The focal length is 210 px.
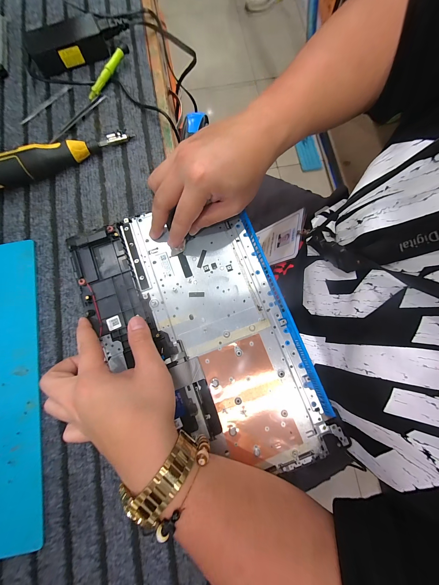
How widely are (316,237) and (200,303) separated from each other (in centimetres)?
19.1

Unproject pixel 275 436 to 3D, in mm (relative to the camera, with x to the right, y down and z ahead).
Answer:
(63, 163, 242)

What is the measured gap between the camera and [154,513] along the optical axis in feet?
0.530

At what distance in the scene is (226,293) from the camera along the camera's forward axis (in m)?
0.273

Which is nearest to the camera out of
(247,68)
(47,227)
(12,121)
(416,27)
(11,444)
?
(416,27)

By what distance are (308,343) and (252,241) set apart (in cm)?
15.8

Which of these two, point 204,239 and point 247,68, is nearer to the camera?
point 204,239

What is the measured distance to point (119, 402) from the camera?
18.2cm

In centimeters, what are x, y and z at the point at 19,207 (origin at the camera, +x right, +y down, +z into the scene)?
(-28.1, -11.9, 30.1)

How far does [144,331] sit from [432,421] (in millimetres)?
257

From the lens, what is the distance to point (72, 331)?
0.882 ft

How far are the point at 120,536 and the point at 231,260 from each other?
332 millimetres

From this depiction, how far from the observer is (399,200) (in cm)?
19.8

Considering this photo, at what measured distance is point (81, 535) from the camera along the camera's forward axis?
23.1 cm

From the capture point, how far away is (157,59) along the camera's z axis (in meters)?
0.351

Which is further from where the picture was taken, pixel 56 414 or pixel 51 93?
pixel 51 93

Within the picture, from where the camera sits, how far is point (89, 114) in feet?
1.067

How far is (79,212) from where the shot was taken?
29.8cm

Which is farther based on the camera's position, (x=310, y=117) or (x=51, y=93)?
(x=51, y=93)

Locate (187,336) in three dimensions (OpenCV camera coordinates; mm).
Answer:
(-39, 54, 262)

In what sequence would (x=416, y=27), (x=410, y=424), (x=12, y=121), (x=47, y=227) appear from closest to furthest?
(x=410, y=424) → (x=416, y=27) → (x=47, y=227) → (x=12, y=121)

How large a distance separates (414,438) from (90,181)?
0.451 m

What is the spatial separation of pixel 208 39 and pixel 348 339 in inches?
75.41
